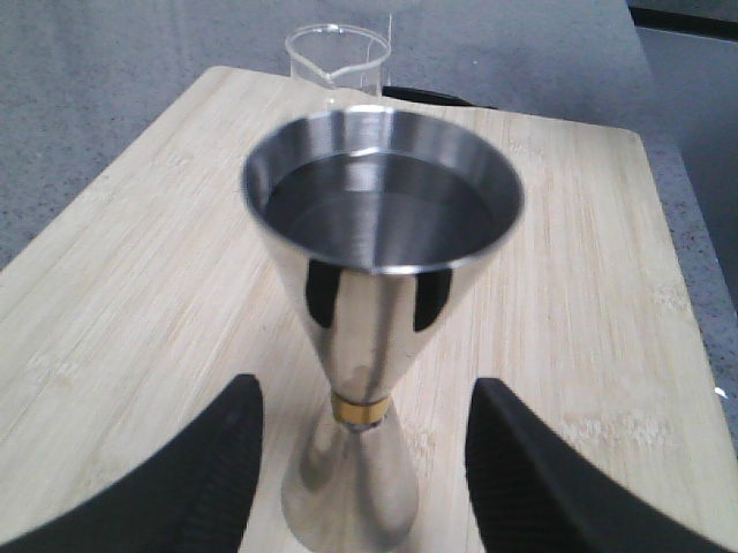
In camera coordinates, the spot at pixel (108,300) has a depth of 22.2 centimeters.
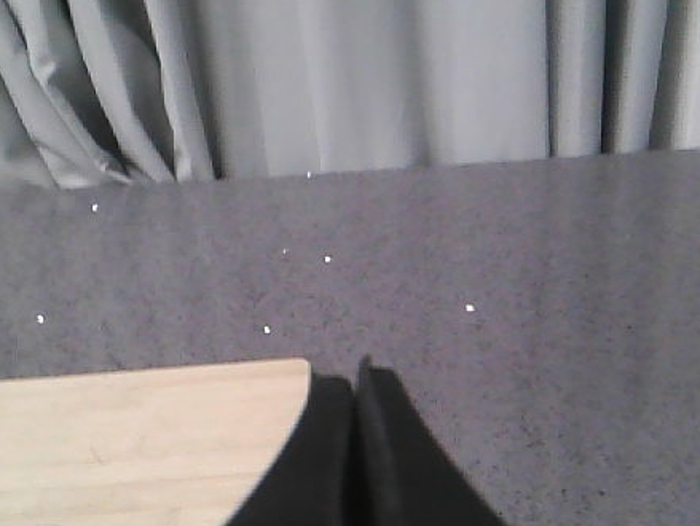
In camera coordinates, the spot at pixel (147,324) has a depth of 61.0 centimeters.
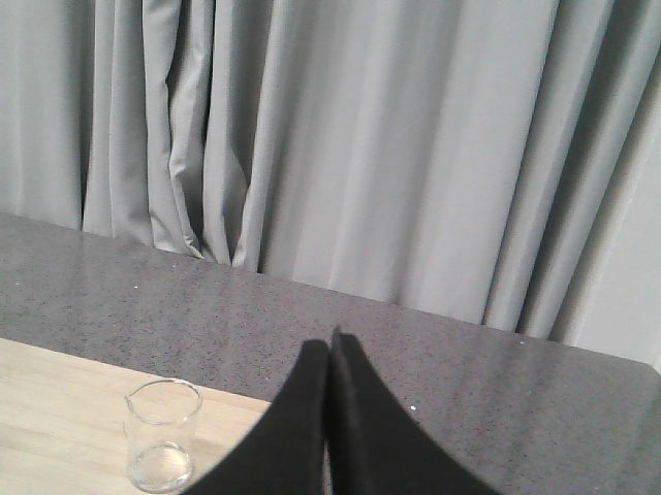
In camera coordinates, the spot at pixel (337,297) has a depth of 74.5 centimeters.
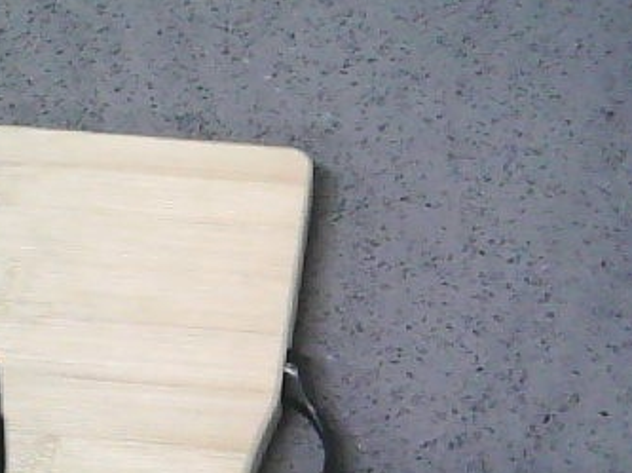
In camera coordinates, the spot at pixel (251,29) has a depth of 41.3 centimeters.
